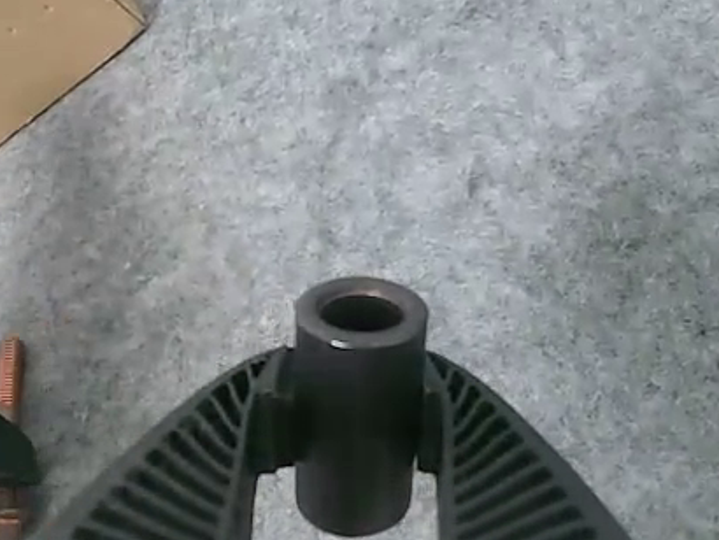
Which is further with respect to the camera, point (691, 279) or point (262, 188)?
point (262, 188)

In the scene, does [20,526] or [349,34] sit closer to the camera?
[20,526]

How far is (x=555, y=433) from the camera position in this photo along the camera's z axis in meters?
0.217

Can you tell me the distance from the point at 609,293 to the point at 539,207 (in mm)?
35

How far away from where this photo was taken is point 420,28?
281 mm

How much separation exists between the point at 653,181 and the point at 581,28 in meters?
0.061

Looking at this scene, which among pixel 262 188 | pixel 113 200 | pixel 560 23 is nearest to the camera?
pixel 560 23

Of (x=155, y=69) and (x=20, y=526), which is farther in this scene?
(x=155, y=69)

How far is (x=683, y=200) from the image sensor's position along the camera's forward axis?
22.3 cm

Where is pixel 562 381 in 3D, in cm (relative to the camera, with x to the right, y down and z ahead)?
(5.7, 3.1, 22.1)

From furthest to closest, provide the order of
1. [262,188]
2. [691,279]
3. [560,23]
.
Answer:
[262,188]
[560,23]
[691,279]

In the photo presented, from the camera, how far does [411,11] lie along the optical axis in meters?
0.285

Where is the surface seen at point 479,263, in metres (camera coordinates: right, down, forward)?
(0.037, -0.002, 0.242)

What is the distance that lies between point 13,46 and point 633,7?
0.766 feet

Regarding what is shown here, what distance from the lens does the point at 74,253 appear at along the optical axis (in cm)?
31.3

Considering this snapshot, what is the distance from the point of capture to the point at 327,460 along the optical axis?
0.400 ft

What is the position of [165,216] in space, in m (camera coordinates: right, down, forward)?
(-0.072, -0.020, 0.300)

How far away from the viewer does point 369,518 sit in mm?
127

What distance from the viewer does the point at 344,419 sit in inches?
4.59

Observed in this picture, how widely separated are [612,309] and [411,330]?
0.125 m

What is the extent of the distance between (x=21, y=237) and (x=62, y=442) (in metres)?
0.091

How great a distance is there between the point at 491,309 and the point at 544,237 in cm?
2.7

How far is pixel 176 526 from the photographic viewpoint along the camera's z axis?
0.091m
